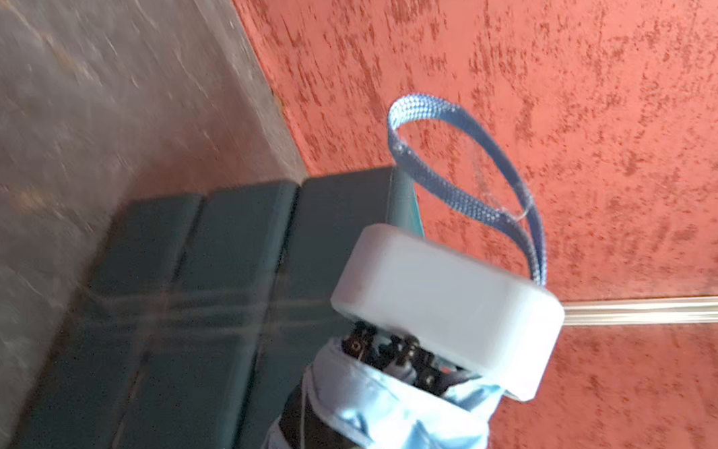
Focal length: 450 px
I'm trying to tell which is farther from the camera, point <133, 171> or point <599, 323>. Point <599, 323>
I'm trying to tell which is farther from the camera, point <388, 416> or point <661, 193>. Point <661, 193>
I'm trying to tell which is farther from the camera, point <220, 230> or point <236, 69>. Point <236, 69>
